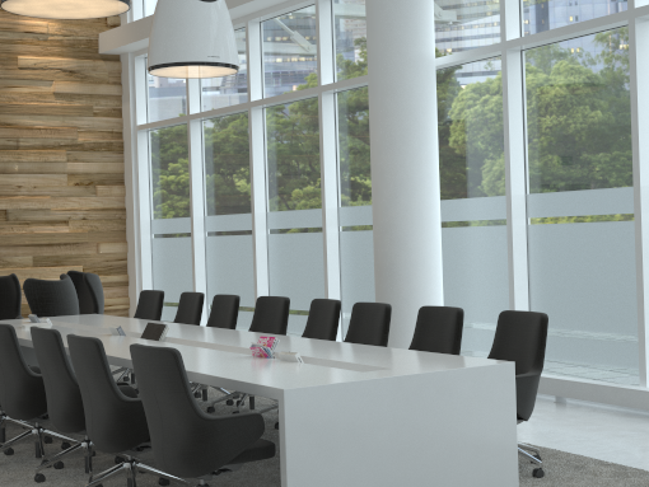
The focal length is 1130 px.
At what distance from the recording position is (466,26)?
1098 cm

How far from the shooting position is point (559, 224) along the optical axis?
9956 millimetres

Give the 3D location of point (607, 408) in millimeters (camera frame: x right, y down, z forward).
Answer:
(2300, 1343, 9127)

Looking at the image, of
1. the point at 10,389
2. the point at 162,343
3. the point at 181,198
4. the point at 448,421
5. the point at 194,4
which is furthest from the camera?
the point at 181,198

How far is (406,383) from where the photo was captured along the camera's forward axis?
19.5 ft

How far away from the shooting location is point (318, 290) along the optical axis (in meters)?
13.4

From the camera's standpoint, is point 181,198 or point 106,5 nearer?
point 106,5

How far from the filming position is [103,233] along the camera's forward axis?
662 inches

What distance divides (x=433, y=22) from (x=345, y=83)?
192 cm

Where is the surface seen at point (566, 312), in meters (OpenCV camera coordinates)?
(2.14, 0.60, 9.90)

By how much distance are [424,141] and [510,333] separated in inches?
153

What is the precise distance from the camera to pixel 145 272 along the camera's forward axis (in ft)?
55.2

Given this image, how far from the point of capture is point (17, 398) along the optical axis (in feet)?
24.8

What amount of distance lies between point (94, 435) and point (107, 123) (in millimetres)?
11057

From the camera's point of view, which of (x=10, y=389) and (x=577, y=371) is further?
(x=577, y=371)

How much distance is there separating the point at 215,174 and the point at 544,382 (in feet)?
22.8

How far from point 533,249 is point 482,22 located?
89.3 inches

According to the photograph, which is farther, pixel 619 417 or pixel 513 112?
pixel 513 112

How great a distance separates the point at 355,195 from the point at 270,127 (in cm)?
201

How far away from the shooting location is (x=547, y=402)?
9.57 m

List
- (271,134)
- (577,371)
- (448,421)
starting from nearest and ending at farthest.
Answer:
(448,421) < (577,371) < (271,134)

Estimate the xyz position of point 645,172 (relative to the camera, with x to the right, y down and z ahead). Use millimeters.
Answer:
(2552, -566, 8914)

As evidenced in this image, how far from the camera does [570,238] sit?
983cm
